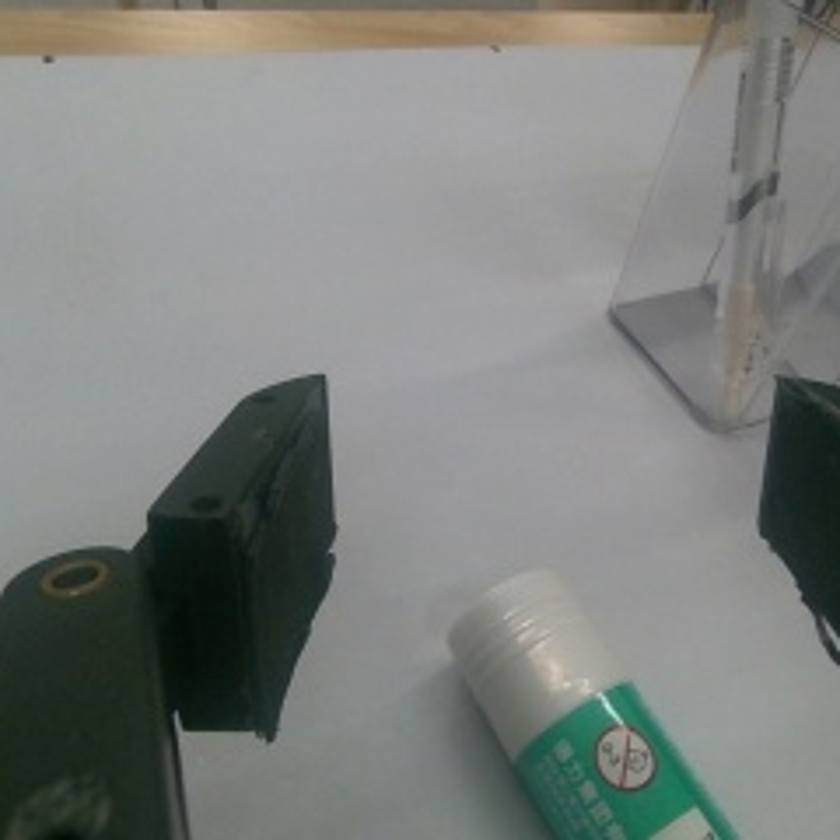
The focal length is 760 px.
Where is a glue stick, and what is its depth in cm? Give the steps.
Location: (614, 789)
Edge pixels: (519, 776), (638, 696)
Size in the image = sqrt((638 - 519)^2 + (776 - 696)^2) = 143 px
Real size: about 2.4 cm
Distance from the camera = focal length * real size / size in the image = 760 * 2.4 / 143 = 12.8 cm
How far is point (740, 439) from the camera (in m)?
0.215
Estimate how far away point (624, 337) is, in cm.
23.8
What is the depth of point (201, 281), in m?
0.223
